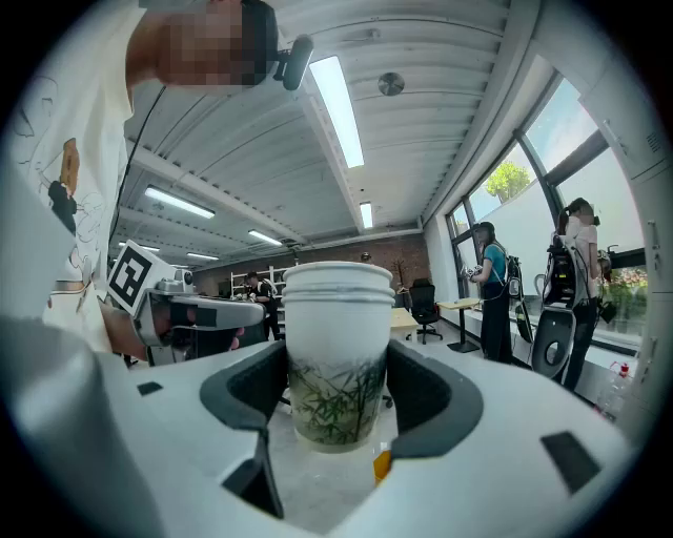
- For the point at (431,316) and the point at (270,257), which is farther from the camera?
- The point at (270,257)
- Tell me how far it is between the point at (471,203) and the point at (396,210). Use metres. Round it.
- Around 1.7m
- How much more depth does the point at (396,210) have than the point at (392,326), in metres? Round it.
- Around 2.2m
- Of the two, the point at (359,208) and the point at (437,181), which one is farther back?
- The point at (359,208)
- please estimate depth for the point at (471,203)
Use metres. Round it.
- Around 2.3m
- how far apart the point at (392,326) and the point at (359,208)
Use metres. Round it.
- Around 2.7m
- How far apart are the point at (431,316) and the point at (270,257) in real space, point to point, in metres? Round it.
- Around 5.0m
